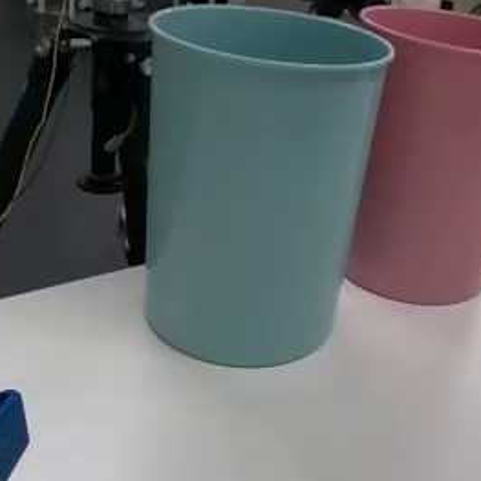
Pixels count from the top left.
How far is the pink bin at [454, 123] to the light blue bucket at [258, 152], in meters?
I'd say 0.180 meters.
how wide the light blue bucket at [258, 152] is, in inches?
Looks like 5.6 inches.
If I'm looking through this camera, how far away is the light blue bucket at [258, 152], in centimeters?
The light blue bucket at [258, 152] sits about 43.5 centimeters away.
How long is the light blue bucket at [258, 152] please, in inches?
Roughly 10.5 inches at its longest.
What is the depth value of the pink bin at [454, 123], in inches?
Depth: 21.3 inches.
